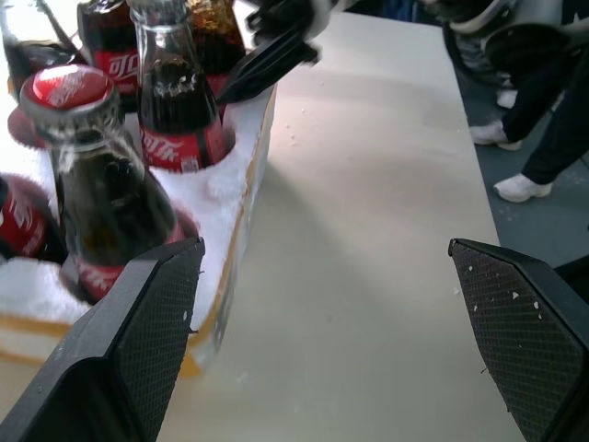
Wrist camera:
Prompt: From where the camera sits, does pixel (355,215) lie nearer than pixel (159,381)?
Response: no

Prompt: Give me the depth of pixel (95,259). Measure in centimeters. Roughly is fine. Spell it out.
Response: fourteen centimetres

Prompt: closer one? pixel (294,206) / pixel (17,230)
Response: pixel (17,230)

